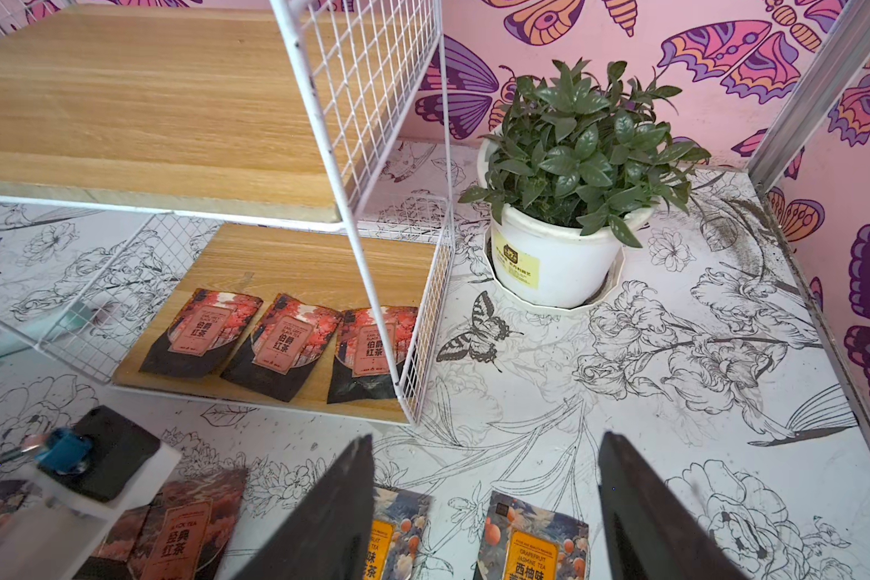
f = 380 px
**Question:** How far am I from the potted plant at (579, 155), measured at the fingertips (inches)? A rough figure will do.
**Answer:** approx 8 inches

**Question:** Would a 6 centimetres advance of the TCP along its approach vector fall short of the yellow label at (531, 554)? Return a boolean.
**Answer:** true

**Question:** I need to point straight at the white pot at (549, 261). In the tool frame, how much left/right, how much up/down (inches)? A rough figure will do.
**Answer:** To center the white pot at (549, 261) on the tool axis, the gripper moves 2 inches right and 3 inches down.

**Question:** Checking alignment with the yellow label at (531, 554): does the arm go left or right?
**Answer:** My answer: right.

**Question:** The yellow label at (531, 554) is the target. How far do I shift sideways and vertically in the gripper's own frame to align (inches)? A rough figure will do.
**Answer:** The gripper should go 1 inch right and 9 inches down.

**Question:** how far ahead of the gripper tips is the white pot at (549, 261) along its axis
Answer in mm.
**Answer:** 234 millimetres forward.

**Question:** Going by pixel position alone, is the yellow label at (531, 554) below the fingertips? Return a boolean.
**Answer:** True.

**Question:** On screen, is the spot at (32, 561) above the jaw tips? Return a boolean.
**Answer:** False.

